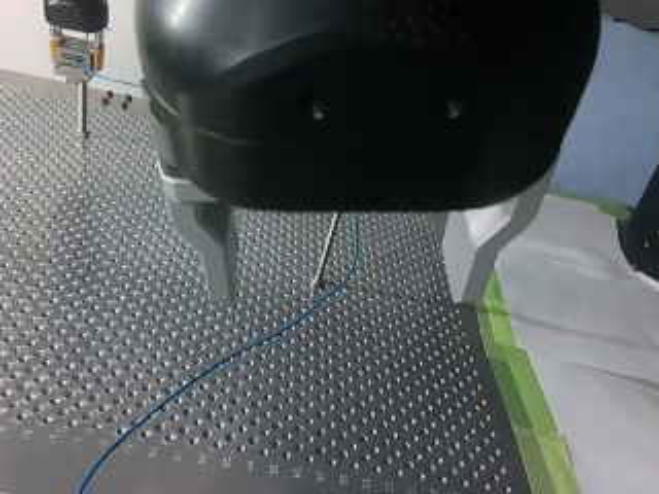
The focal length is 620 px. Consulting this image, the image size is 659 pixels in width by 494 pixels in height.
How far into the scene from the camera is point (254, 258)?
0.743m

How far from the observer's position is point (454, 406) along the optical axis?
2.055 feet

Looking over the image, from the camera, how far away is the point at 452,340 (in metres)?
0.708

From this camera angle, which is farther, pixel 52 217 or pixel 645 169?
pixel 645 169

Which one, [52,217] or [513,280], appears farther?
[513,280]

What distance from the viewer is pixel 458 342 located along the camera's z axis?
709mm

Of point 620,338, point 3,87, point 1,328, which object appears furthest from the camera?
point 3,87

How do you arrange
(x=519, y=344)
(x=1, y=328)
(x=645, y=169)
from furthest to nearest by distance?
(x=645, y=169), (x=519, y=344), (x=1, y=328)

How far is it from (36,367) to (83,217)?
0.783 ft

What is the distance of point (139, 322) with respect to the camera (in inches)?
24.03

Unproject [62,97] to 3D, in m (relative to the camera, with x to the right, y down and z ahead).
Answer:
(-0.410, -0.229, 0.951)

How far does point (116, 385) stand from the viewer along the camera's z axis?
541 millimetres

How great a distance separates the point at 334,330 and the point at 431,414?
13.4cm

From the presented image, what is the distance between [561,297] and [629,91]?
67.8 cm

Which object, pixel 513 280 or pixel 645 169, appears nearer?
pixel 513 280

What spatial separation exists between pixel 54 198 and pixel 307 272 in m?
0.317

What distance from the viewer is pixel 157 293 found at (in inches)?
25.58

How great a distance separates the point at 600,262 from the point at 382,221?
345mm

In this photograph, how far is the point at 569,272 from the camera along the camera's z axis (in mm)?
913

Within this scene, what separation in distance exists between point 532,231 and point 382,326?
0.396m

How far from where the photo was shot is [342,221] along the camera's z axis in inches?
33.78

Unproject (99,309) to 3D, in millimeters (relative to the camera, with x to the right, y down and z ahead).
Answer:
(-228, 62, 611)

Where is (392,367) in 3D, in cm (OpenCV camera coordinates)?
(6.5, 12.5, 64.8)
